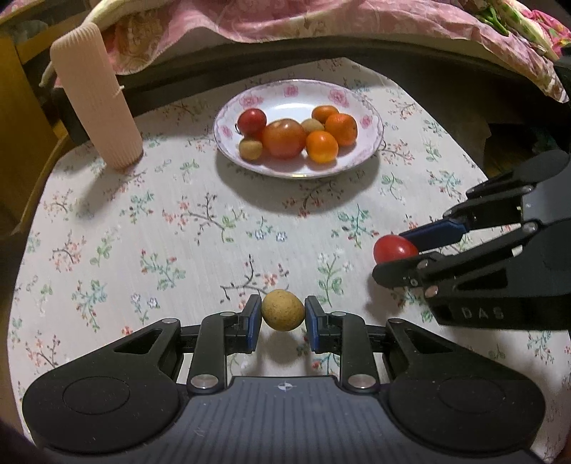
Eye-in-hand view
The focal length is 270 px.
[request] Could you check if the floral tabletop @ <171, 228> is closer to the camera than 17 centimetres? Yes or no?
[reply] No
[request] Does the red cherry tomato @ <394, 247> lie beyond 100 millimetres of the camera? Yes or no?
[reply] Yes
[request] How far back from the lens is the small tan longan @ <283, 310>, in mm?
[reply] 142 millimetres
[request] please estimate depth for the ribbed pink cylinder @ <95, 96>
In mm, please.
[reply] 191 millimetres
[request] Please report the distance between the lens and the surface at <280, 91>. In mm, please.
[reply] 311 millimetres
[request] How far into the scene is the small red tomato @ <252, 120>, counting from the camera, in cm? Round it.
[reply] 24 centimetres
